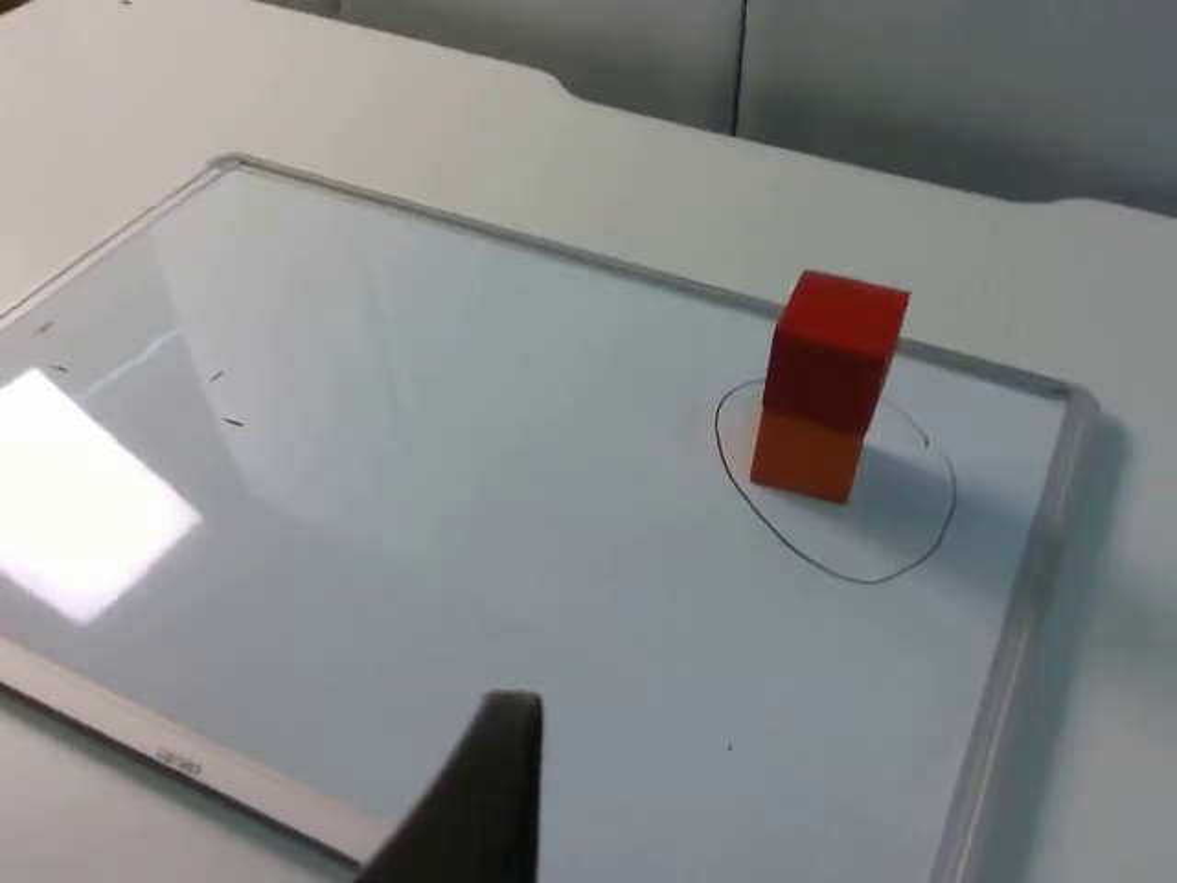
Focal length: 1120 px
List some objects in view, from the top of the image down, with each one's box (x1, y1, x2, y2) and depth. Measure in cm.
whiteboard: [0, 162, 1094, 883]; 56.6 cm
red cube: [763, 270, 908, 436]; 48.3 cm
orange cube: [750, 408, 863, 504]; 53.5 cm

